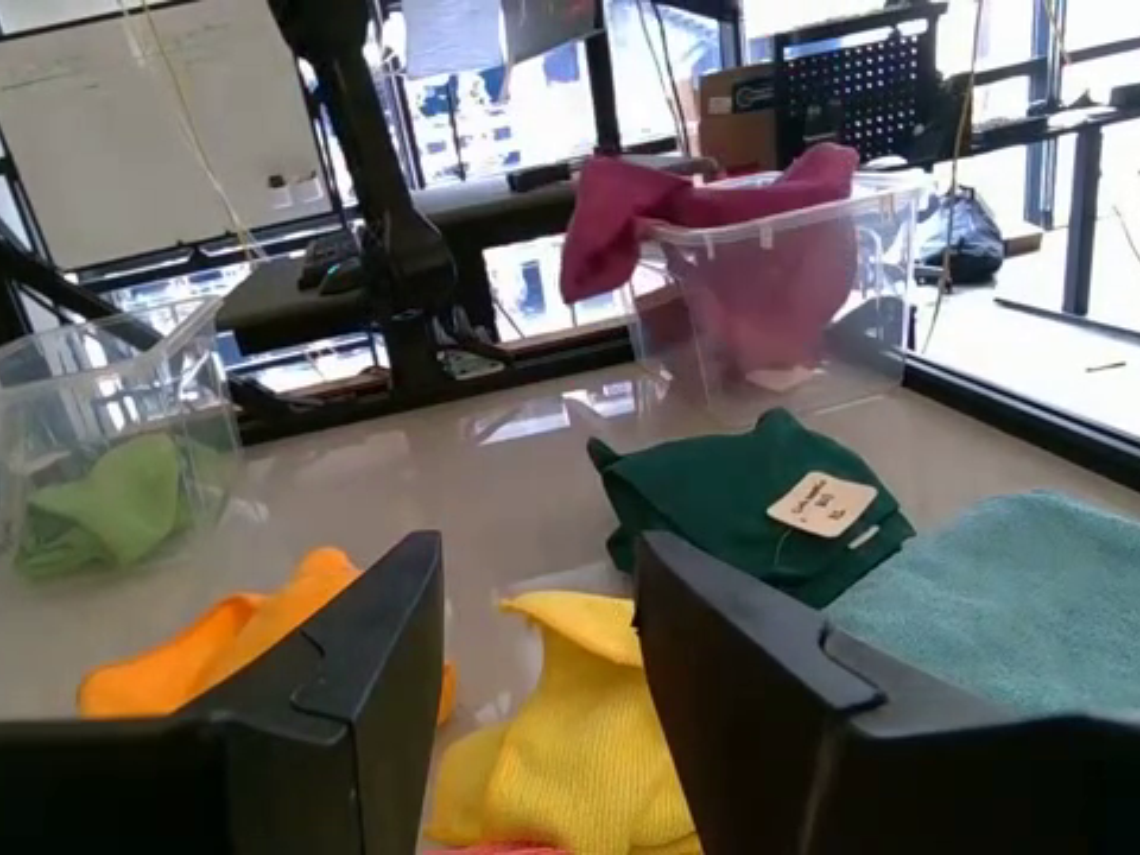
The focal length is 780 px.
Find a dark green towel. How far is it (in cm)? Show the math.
Location: (694, 488)
Edges: (608, 539), (890, 493)
Size in the image = sqrt((890 - 608)**2 + (539 - 493)**2) = 286 px
Real size ~ 14.0 cm
Depth = focal length * real size / size in the image = 780 * 14.0 / 286 = 38.2 cm
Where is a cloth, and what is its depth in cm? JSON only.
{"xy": [1048, 604], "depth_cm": 29.9}
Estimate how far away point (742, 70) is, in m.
2.565
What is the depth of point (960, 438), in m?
0.494
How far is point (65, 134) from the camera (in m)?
3.226
